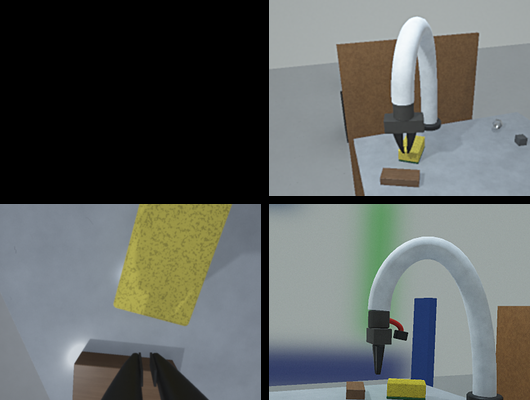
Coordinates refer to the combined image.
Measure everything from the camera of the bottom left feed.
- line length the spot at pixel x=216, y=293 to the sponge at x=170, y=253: 8.3 cm.
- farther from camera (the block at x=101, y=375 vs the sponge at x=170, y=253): The block.
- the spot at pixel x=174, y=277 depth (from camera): 10.0 cm.
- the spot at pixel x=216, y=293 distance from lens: 14.5 cm.
